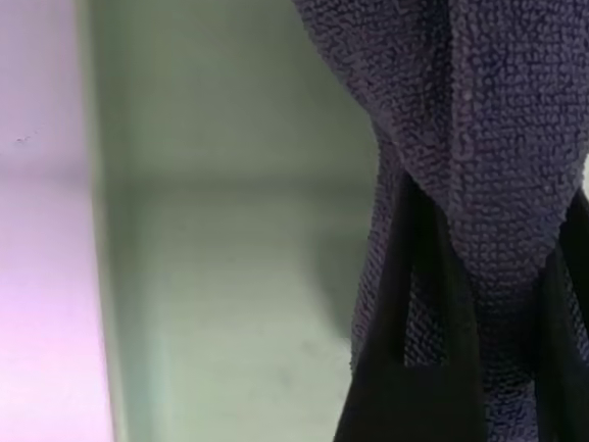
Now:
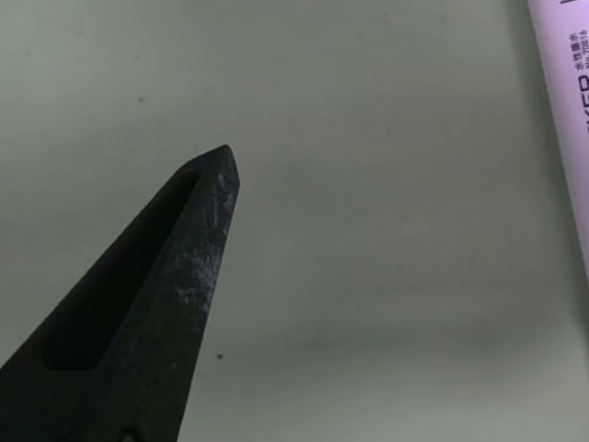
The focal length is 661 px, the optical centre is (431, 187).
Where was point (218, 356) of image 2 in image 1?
hidden
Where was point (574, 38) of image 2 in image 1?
out of view
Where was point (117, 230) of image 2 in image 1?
hidden
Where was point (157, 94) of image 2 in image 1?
hidden
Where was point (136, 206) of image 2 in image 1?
hidden
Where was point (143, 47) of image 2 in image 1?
out of view
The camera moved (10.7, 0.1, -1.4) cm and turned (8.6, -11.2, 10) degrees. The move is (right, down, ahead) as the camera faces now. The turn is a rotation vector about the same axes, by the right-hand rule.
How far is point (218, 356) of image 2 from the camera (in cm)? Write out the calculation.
Match in image 1: hidden, so can't triangulate
Estimated depth ≈ 16.3 cm
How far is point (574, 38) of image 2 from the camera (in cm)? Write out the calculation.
Match in image 1: out of view, so can't triangulate
Estimated depth ≈ 12.9 cm
